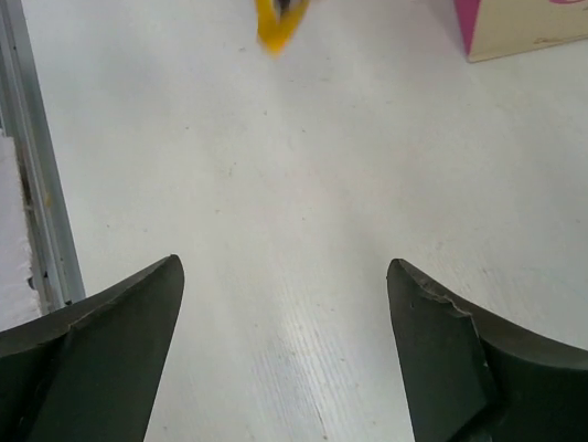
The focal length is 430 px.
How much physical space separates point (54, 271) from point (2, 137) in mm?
156

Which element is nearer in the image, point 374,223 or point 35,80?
point 374,223

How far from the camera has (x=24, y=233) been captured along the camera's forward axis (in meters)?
0.395

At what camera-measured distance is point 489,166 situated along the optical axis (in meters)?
0.301

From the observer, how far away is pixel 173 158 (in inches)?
14.63

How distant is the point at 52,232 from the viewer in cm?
39.2

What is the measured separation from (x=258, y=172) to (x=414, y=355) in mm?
250

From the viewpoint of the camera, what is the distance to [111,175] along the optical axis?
1.263ft

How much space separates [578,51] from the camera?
11.87 inches

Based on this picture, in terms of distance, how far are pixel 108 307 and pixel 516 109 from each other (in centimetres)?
30.5

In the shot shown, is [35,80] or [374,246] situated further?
[35,80]

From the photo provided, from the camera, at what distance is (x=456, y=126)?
31.3 centimetres

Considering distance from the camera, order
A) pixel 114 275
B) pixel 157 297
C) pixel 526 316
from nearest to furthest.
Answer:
pixel 157 297 < pixel 526 316 < pixel 114 275

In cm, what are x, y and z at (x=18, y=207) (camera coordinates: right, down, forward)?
(-25.7, -1.3, 40.4)

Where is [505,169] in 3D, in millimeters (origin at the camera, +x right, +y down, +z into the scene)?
(148, -36, 297)

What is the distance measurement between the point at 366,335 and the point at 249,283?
0.095 meters

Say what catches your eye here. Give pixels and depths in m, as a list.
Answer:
- metal rail (27,170): 0.415 m

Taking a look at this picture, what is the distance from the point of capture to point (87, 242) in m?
0.376
